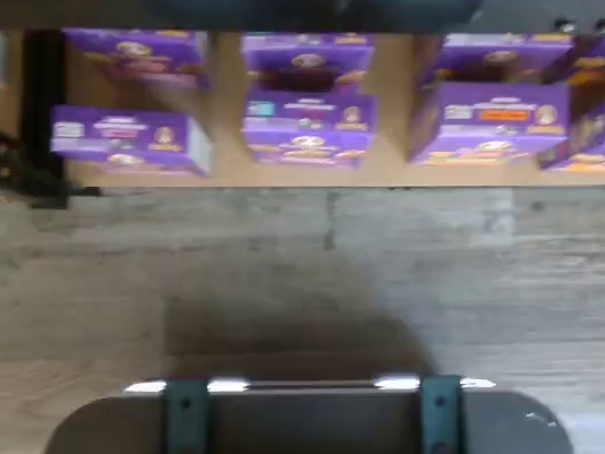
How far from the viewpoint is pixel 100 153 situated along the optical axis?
2.414 ft

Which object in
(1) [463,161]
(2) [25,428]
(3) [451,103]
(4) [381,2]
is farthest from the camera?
(2) [25,428]

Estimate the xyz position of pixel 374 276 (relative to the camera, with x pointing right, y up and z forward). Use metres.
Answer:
(0.105, -0.073, 0.988)

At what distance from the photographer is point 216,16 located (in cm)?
32.5

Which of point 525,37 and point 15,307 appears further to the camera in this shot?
point 15,307

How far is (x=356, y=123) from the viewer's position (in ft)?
2.384

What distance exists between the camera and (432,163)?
903 mm

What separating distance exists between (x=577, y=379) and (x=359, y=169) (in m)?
0.442

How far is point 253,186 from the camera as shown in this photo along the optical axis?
92.7cm

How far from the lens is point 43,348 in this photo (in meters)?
0.983

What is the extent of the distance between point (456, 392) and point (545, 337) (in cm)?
40.9

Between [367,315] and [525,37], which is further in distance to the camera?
[367,315]

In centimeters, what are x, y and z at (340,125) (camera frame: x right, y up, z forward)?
(4.0, 10.8, 72.6)

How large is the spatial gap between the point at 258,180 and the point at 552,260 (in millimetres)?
443

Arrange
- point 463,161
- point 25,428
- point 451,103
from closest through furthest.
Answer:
point 451,103 → point 463,161 → point 25,428

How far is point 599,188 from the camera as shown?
3.248 ft

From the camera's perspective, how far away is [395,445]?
0.645 m

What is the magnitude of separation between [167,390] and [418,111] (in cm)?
46.4

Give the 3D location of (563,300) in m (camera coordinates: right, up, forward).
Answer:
(0.381, -0.107, 0.983)

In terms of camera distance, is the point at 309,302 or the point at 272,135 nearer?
the point at 272,135

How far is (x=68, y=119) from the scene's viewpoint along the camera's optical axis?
722 mm

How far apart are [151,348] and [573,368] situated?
2.005ft

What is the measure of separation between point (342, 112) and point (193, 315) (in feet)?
1.346
